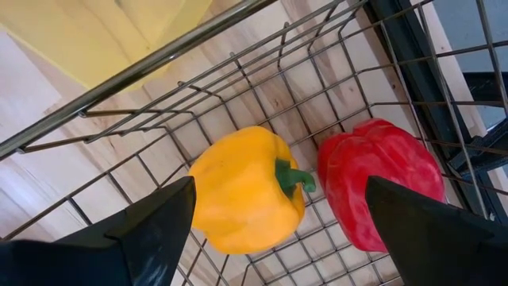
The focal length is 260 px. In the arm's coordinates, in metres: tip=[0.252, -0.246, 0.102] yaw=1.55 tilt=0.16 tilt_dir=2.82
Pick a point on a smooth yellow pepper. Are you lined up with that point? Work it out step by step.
Smooth yellow pepper: pixel (241, 187)
Going straight down, the gripper lands at: (274, 166)
Offset right in the picture ≈ -0.019 m
Offset up in the picture ≈ -0.010 m
Picture right, in the arm's axes = (cos(yaw), sin(yaw)) = (cos(1.55), sin(1.55)) = (0.021, 1.000)
Picture up, in the arm's axes = (-sin(yaw), cos(yaw)) = (-1.000, 0.021)
Move = offset right × picture right + offset up × picture up = -0.019 × (0.021, 1.000) + (-0.010) × (-1.000, 0.021) = (0.010, -0.019) m
New position = tip + move = (0.252, -0.246) + (0.010, -0.019) = (0.262, -0.265) m
Distance to move = √(0.010² + (-0.019)²) = 0.021 m
Lined up (within 0.02 m)? 0.021 ≥ 0.02, so no
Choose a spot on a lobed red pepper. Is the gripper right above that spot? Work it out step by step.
Lobed red pepper: pixel (378, 151)
Going straight down, the gripper lands at: (274, 166)
Offset right in the picture ≈ 0.063 m
Offset up in the picture ≈ 0.005 m
Picture right, in the arm's axes = (cos(yaw), sin(yaw)) = (cos(1.55), sin(1.55)) = (0.021, 1.000)
Picture up, in the arm's axes = (-sin(yaw), cos(yaw)) = (-1.000, 0.021)
Move = offset right × picture right + offset up × picture up = 0.063 × (0.021, 1.000) + 0.005 × (-1.000, 0.021) = (-0.004, 0.063) m
New position = tip + move = (0.252, -0.246) + (-0.004, 0.063) = (0.248, -0.183) m
Distance to move = √((-0.004)² + 0.063²) = 0.063 m
Lined up (within 0.02 m)? 0.063 ≥ 0.02, so no
